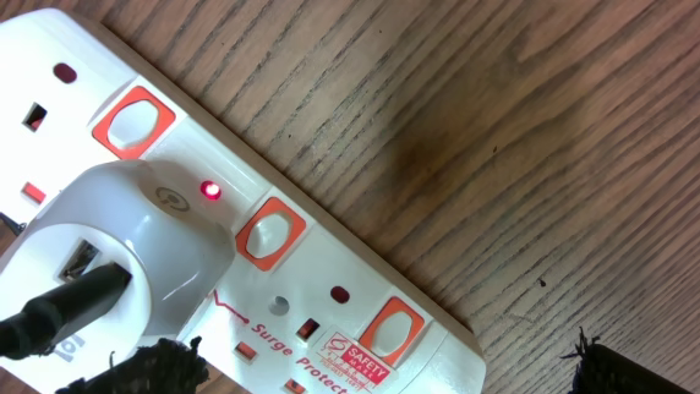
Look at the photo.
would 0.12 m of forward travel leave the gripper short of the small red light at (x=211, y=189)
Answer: no
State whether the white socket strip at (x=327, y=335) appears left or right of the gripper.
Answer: left
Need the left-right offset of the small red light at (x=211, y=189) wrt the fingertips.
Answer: 5.8 cm left
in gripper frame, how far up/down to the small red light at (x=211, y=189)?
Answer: 2.6 cm up
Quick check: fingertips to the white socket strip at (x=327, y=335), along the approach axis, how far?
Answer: 3.8 cm
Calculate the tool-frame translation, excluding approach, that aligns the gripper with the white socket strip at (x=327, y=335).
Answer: 2.1 cm left, then 2.5 cm down
